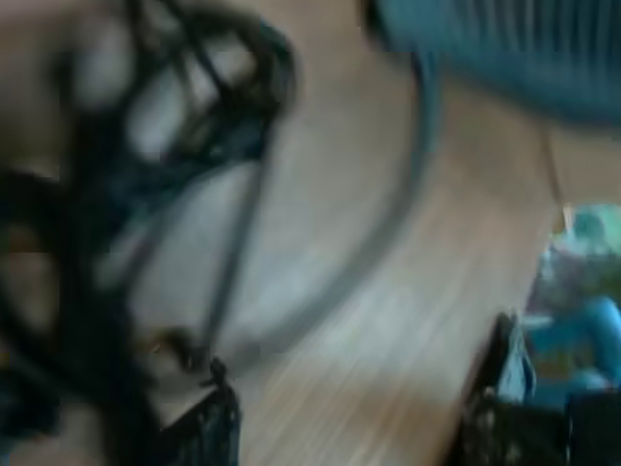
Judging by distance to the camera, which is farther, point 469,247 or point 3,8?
point 469,247

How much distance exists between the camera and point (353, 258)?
0.350 meters

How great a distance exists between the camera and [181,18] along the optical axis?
0.802ft

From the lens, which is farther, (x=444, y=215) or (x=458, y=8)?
(x=444, y=215)

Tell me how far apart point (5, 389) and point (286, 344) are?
14.3 centimetres

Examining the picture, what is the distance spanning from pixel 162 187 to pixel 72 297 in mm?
60

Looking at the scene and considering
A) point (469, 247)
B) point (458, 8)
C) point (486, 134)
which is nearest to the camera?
point (458, 8)

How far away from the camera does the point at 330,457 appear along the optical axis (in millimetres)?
321

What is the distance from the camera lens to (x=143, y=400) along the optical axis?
222 millimetres

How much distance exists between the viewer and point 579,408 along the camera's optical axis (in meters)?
0.428

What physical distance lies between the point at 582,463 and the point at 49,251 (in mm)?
426

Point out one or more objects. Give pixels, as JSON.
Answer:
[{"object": "blurred cables", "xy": [94, 187]}]

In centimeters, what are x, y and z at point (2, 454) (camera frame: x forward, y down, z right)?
(18.1, 7.4, -10.3)

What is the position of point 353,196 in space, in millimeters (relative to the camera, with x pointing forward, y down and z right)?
(353, -25, 31)

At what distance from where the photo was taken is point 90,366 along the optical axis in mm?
205

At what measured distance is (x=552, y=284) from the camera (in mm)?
2409

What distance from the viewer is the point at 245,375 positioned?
0.267 metres

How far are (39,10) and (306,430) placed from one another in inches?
9.71
